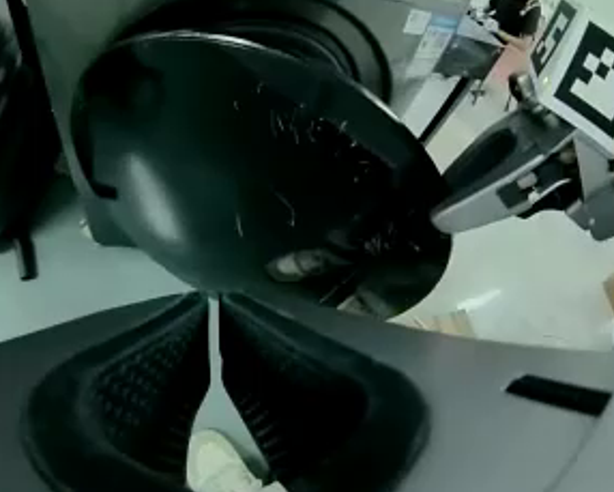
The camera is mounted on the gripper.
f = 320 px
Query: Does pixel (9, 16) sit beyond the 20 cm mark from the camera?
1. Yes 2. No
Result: 1
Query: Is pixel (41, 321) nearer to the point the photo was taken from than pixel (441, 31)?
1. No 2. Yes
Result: 1
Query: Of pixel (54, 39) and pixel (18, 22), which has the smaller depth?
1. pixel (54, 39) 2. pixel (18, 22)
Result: 1
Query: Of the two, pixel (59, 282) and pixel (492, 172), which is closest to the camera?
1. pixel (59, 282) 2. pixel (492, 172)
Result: 2
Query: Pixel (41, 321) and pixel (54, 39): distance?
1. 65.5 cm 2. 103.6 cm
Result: 1
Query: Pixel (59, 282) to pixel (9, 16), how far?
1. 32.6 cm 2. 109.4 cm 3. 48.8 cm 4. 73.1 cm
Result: 4
